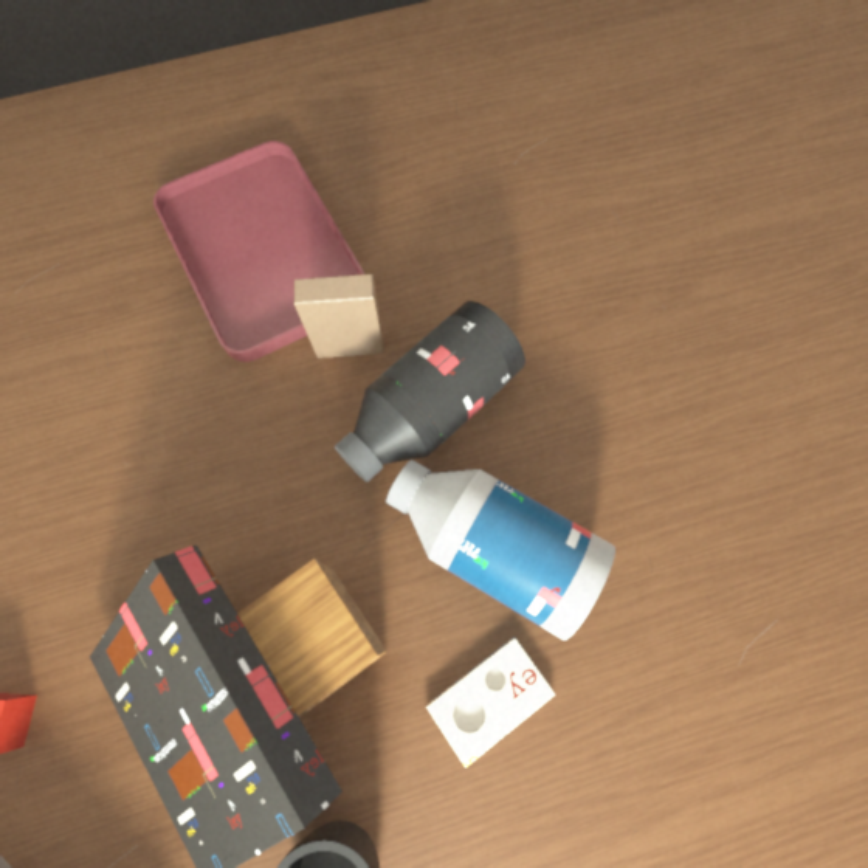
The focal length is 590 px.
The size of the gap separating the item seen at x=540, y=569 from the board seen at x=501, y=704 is 2 cm.
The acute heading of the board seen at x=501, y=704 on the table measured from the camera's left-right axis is 35 deg.
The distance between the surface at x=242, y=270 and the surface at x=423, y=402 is 19 cm.
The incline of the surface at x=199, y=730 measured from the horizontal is 44 deg.
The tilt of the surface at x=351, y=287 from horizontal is 0 deg.
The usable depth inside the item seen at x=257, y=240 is 1 cm.
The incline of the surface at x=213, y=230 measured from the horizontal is 0 deg.
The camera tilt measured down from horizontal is 72 deg.
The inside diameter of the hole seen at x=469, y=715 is 2 cm.
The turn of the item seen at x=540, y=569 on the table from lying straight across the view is 31 deg.
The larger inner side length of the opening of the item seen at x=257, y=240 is 16 cm.
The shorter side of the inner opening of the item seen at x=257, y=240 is 11 cm.
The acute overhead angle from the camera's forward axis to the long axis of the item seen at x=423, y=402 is 46 deg.
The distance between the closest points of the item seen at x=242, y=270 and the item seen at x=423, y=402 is 6 cm.
